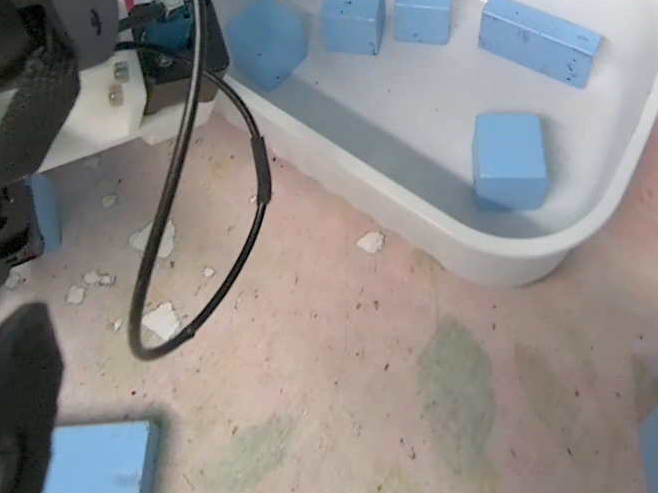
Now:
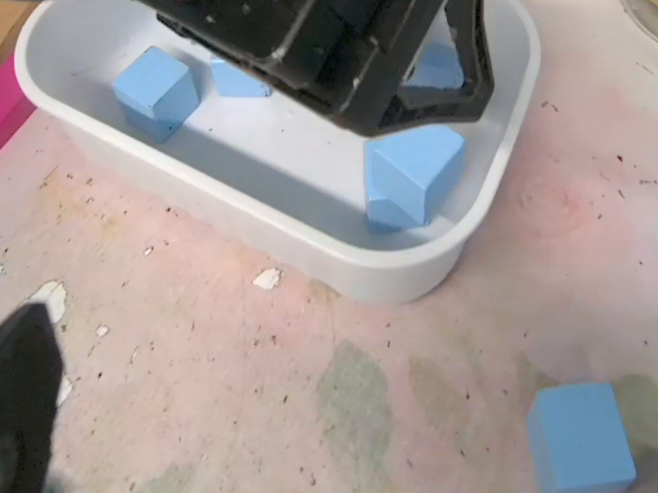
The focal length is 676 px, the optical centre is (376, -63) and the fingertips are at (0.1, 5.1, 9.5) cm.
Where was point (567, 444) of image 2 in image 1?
out of view
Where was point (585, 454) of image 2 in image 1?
out of view
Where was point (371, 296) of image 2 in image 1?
[477, 275]
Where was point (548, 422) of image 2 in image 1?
out of view
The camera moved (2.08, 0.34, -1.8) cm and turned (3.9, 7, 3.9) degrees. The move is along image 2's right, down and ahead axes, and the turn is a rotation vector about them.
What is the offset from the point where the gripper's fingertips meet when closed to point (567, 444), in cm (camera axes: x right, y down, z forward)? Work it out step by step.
In image 1: out of view, so can't triangulate
Depth: about 25.0 cm
Right of the camera: about 7.0 cm
Down from the camera: about 17.5 cm
Offset = (right, down, depth) - fingertips = (7.0, 17.5, 25.0) - (0.1, 5.1, 9.5) = (6.9, 12.4, 15.5) cm
Between the fingers? no
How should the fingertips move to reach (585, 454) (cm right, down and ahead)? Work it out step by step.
In image 1: out of view, so can't triangulate
Depth: about 24.8 cm
Right of the camera: about 7.6 cm
Down from the camera: about 17.7 cm
Offset = (right, down, depth) - fingertips = (7.6, 17.7, 24.8) - (0.1, 5.1, 9.5) = (7.5, 12.6, 15.3) cm
Between the fingers? no
